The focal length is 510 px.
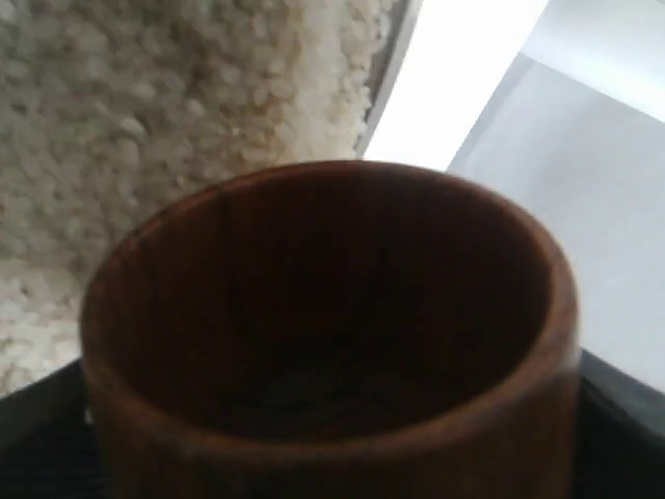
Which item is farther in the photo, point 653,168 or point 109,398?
point 653,168

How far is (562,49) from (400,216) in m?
0.337

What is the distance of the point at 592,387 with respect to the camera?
0.079 metres

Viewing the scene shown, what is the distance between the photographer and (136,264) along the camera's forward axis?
0.297ft

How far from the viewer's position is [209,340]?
10.5cm

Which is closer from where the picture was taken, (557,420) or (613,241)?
(557,420)

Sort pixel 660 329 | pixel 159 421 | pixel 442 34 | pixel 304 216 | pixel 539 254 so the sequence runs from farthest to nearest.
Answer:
pixel 660 329, pixel 442 34, pixel 304 216, pixel 539 254, pixel 159 421

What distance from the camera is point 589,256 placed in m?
0.420

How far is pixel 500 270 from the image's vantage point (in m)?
0.097

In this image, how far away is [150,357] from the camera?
0.300 ft

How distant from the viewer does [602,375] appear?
82 mm

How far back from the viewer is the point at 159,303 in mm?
95

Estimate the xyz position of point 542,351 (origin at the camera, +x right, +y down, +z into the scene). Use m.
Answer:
(0.028, 0.016, 0.068)

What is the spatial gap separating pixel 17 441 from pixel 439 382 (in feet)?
0.267

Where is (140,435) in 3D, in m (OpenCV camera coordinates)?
(-0.023, 0.025, 0.063)

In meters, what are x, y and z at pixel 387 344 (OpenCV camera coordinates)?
(0.013, 0.027, 0.120)

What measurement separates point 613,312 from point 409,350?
35.3 centimetres

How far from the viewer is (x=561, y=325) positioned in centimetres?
7.2

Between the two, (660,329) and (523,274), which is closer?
(523,274)

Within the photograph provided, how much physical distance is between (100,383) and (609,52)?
0.396m

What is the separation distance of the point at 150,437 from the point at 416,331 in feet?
0.226

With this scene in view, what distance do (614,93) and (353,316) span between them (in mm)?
349

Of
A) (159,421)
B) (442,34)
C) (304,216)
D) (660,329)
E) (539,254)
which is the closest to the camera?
(159,421)
